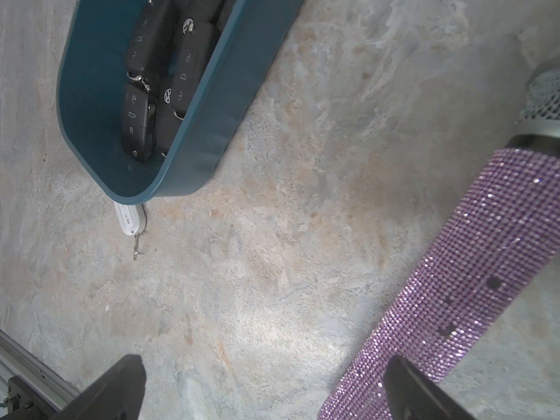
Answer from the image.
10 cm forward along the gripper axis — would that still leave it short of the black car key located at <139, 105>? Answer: Yes.
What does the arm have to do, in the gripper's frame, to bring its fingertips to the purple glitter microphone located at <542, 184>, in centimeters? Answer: Right by 11.4 cm, then up by 5.4 cm, then forward by 3.7 cm.
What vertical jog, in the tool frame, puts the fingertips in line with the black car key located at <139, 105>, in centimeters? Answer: Up by 7.1 cm.
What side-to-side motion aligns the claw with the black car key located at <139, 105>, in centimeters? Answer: Left by 12.3 cm.
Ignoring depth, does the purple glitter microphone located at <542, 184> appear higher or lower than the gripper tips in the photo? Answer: Higher.
